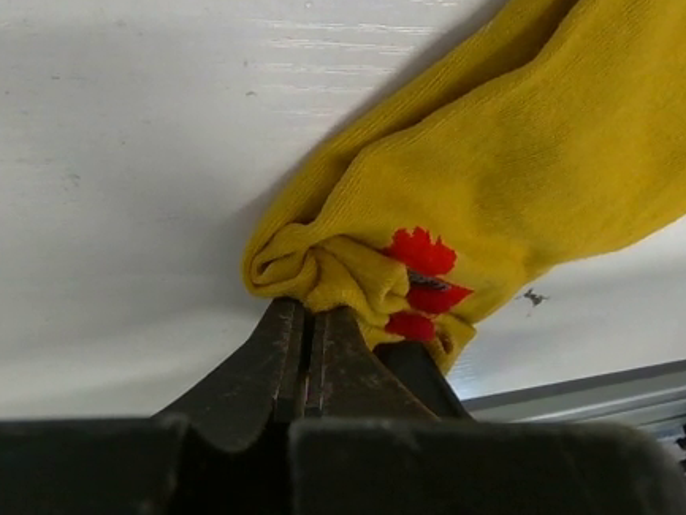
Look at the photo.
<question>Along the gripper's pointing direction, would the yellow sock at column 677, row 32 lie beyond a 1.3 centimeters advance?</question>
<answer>yep</answer>
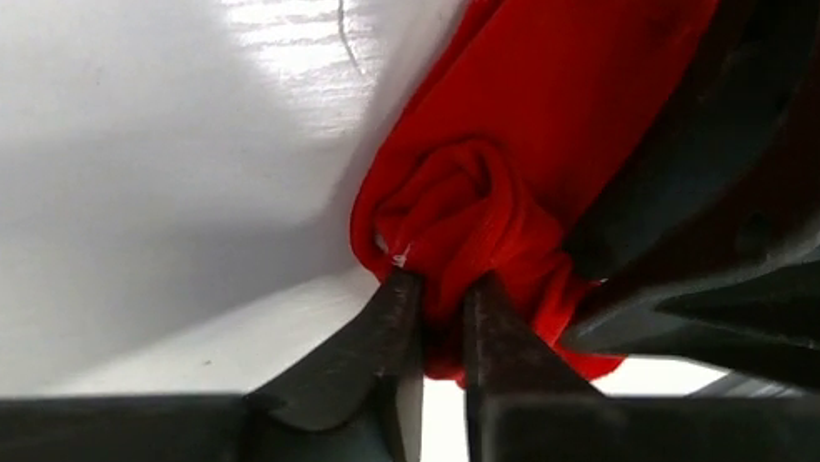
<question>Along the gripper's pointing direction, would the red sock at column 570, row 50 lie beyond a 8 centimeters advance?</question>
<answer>nope</answer>
